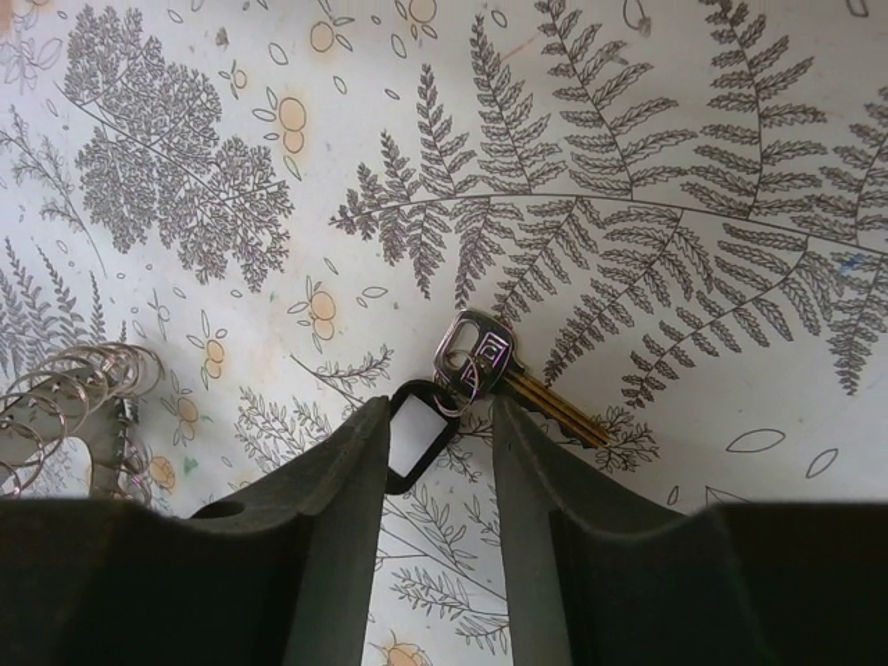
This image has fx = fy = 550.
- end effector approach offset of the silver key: 0.5 in.
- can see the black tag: Yes.
